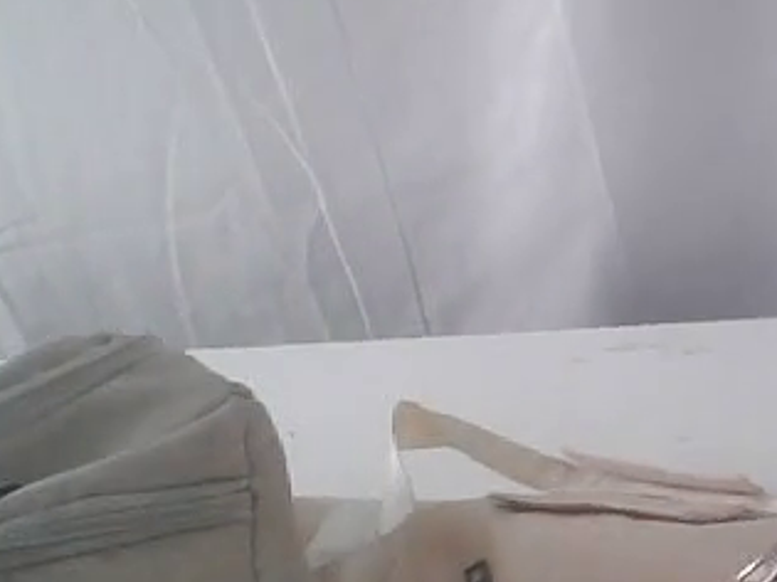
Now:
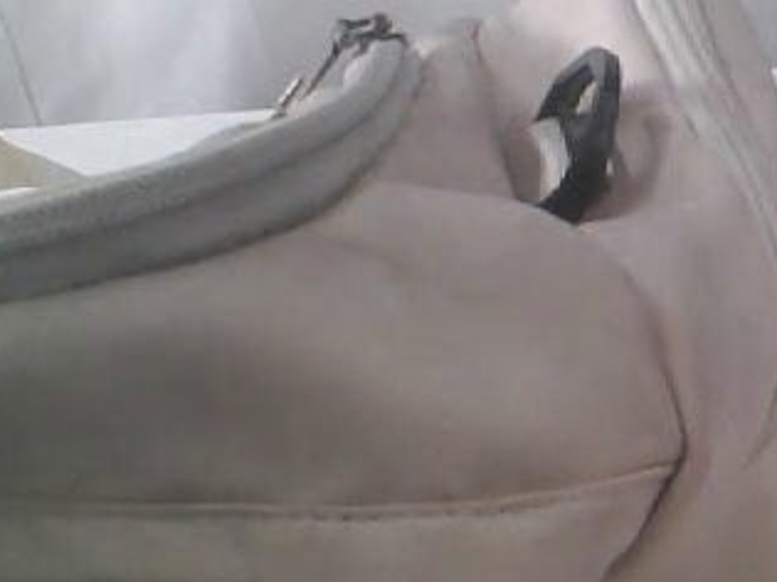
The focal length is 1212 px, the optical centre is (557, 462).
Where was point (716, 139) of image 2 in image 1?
out of view
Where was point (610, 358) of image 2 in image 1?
out of view
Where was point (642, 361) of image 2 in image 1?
out of view
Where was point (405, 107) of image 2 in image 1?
out of view
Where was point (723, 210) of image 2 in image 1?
out of view
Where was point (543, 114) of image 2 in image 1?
out of view
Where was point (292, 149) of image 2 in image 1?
out of view
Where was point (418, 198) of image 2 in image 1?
out of view
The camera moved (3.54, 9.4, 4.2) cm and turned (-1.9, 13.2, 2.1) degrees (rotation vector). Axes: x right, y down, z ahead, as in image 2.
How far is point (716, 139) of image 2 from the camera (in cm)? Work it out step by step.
In image 1: out of view, so can't triangulate
Depth by eye ≈ 23.8 cm
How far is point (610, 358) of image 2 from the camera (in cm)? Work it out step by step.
In image 1: out of view, so can't triangulate
Depth by eye ≈ 17.7 cm
